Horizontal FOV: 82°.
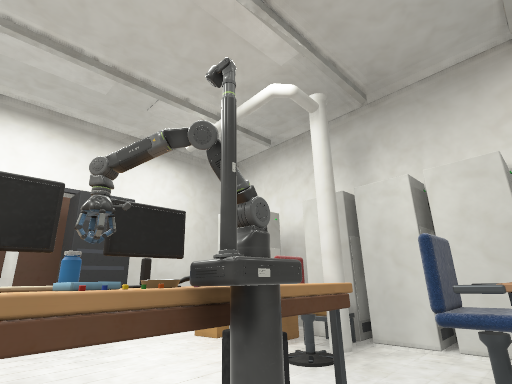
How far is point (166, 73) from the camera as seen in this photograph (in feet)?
14.432

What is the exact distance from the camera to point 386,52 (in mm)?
4101

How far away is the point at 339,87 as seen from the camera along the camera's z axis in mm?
4816

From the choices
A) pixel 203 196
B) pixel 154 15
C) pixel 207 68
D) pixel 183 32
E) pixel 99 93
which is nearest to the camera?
pixel 154 15

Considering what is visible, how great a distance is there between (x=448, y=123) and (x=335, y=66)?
183.7cm

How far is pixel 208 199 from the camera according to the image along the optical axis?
7.227 m

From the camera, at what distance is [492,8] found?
3.472 metres

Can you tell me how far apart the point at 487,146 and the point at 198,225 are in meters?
5.480

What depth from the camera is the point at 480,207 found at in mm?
3237

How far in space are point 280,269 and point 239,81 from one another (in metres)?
4.206

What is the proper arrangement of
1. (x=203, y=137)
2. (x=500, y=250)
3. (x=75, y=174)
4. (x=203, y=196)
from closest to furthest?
1. (x=203, y=137)
2. (x=500, y=250)
3. (x=75, y=174)
4. (x=203, y=196)

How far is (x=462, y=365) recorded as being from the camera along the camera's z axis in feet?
8.897

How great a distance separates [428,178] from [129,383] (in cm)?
385.7

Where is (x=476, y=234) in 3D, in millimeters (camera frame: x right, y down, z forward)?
(2412, 465, 3216)

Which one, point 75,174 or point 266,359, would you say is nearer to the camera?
point 266,359

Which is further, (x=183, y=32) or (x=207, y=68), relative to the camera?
(x=207, y=68)

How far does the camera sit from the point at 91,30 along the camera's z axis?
11.912 ft

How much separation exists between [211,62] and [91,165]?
3.661m

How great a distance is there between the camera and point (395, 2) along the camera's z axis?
132.51 inches

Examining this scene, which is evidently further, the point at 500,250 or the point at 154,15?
the point at 154,15

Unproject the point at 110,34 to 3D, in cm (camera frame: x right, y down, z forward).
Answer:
(-182.9, -197.9, 369.5)

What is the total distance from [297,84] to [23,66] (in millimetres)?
4014

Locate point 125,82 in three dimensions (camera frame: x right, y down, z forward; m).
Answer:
(-1.935, -1.623, 4.359)
